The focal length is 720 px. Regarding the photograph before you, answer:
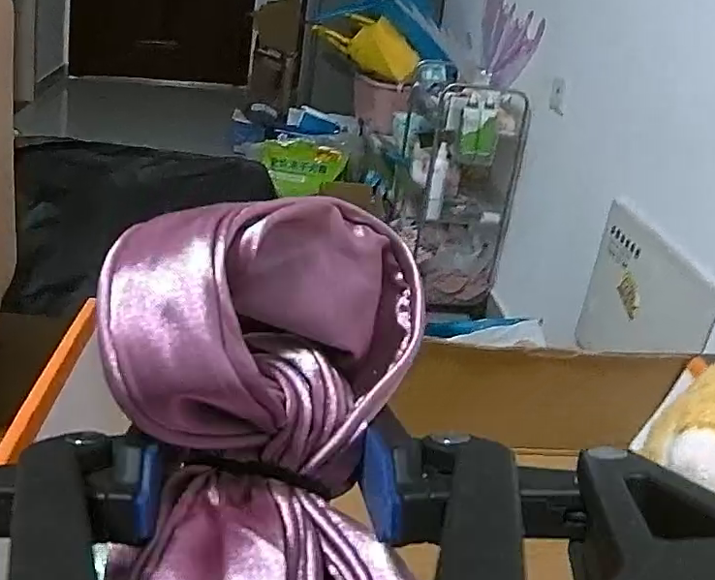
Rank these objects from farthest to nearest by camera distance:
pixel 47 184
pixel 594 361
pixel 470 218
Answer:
pixel 470 218 → pixel 47 184 → pixel 594 361

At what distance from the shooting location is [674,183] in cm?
123.1

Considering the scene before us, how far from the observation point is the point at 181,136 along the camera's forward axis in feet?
11.709

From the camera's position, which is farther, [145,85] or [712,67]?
[145,85]

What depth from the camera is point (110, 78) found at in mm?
4380

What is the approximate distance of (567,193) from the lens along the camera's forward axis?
167.4 cm

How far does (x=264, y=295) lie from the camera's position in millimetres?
127

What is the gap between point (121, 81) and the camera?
438.9 centimetres

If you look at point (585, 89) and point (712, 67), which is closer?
point (712, 67)

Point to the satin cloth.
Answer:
[235,319]

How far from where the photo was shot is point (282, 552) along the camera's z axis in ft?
0.379

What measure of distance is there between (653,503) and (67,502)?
80 millimetres

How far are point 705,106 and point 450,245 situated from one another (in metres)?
1.032

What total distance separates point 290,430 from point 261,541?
0.020 meters

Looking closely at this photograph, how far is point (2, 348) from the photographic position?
0.407 m

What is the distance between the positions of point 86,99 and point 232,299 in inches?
171.20

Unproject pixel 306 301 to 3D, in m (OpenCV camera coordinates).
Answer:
(-0.009, 0.002, 0.134)

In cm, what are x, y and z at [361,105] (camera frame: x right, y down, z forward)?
(2.2, -67.9, 261.7)
